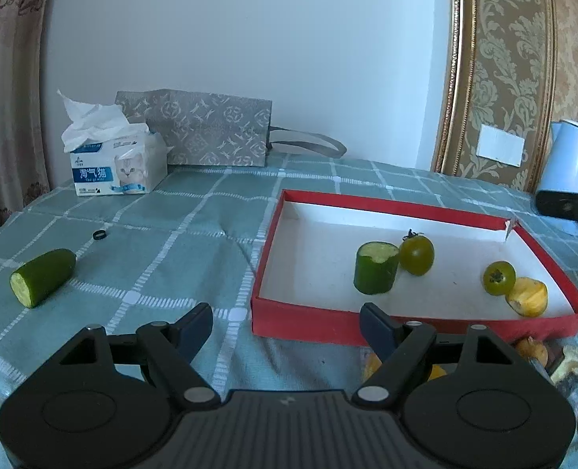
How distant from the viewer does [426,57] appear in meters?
0.64

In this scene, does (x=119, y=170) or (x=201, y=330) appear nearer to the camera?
(x=201, y=330)

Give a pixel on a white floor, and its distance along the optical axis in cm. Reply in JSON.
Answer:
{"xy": [321, 263], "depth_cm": 26.5}

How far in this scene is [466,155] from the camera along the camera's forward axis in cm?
67.3

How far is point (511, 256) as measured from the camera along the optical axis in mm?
300

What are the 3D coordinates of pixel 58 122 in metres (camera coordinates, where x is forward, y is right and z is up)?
(0.736, -0.793, 0.388)

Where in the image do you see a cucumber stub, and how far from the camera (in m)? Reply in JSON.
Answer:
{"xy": [375, 268], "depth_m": 0.213}

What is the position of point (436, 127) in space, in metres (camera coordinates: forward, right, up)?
(0.657, 0.377, 0.274)

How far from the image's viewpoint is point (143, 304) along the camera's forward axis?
201mm

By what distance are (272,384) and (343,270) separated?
13.1cm

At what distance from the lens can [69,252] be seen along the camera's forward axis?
21.3cm

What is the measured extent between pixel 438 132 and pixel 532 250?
476 mm

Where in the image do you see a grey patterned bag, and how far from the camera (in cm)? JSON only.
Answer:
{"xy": [214, 131], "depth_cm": 47.2}

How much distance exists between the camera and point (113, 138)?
0.34 metres

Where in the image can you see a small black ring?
(99,234)

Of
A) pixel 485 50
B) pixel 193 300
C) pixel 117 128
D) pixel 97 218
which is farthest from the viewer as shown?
pixel 485 50

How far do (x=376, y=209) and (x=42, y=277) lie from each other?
346mm

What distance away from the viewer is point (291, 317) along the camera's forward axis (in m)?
0.17

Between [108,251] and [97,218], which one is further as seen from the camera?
[97,218]

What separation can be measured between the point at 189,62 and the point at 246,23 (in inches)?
7.37

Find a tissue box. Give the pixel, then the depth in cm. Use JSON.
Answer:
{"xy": [117, 167], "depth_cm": 35.1}

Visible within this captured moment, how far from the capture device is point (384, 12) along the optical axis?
1.940ft
